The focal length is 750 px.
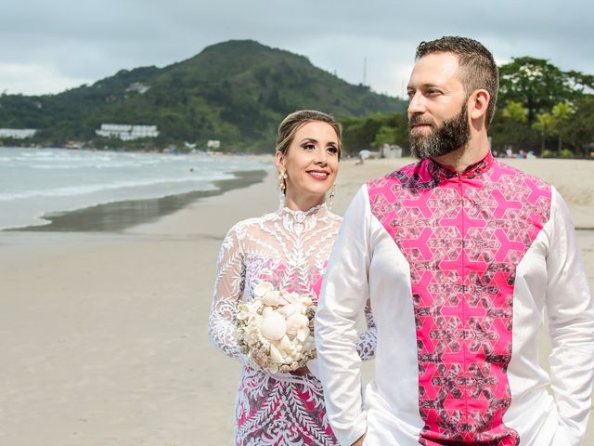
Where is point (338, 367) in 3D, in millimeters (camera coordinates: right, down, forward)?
(125, 437, 2271)

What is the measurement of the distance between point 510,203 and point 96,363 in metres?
6.08

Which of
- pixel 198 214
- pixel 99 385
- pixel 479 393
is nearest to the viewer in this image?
pixel 479 393

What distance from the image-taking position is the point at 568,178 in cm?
2931

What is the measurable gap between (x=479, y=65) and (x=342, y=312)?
2.79 feet

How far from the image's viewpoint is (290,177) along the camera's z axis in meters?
3.20

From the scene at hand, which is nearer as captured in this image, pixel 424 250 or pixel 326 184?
pixel 424 250

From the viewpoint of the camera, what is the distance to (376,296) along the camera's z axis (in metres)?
2.26

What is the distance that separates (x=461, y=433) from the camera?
2.10m

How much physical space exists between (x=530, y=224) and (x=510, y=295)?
0.23 meters

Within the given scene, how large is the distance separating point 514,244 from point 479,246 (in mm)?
104

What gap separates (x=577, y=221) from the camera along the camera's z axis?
20.1m

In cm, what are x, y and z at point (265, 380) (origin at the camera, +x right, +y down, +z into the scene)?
(-13, 64, 303)

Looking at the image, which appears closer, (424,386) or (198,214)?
(424,386)

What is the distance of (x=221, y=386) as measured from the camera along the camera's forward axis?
22.1 feet

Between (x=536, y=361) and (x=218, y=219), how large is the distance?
19.8 metres

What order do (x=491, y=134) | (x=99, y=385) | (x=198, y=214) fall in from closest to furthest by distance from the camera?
(x=99, y=385)
(x=198, y=214)
(x=491, y=134)

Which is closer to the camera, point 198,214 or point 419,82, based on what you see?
point 419,82

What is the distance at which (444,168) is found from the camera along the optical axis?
7.43ft

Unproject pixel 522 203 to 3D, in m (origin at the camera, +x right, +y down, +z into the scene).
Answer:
(0.67, -0.06, 2.22)

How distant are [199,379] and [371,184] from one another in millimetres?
5009

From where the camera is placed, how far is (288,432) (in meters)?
3.03

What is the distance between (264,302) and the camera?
2.87 m
